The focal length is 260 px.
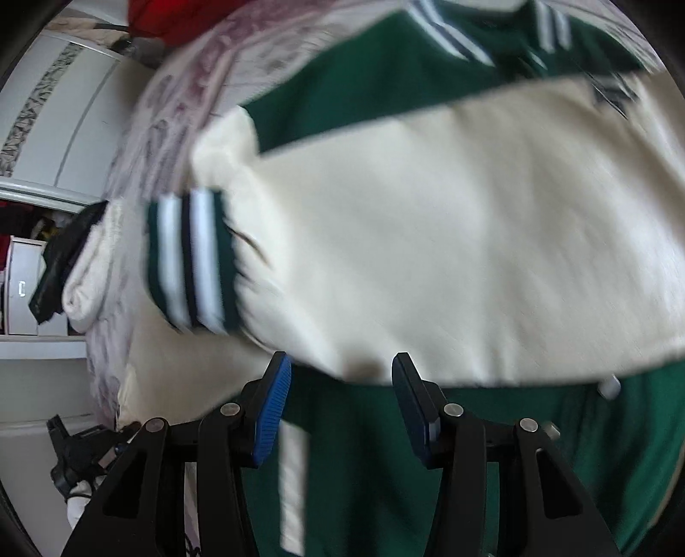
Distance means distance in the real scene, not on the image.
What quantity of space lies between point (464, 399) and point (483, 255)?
86 millimetres

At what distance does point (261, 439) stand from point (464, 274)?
13.3cm

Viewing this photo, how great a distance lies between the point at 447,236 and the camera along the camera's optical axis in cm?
14.6

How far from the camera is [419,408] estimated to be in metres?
0.078

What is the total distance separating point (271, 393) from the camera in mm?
88

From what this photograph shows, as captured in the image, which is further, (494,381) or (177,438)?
(494,381)

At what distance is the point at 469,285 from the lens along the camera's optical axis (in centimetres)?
14.2

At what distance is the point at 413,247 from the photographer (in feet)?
0.496

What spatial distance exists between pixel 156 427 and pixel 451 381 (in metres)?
0.150

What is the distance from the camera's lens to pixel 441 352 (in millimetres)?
144

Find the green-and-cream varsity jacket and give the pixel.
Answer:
(385,107)

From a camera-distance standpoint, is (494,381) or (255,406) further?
(494,381)

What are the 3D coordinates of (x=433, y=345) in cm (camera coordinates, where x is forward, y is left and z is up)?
(14.6, -5.3, -3.1)

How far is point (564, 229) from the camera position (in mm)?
120

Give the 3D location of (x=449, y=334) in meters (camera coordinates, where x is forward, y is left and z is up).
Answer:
(0.144, -0.063, -0.025)

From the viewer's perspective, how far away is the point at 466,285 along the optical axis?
142mm

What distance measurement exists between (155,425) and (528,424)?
0.123 m

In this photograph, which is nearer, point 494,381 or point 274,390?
point 274,390
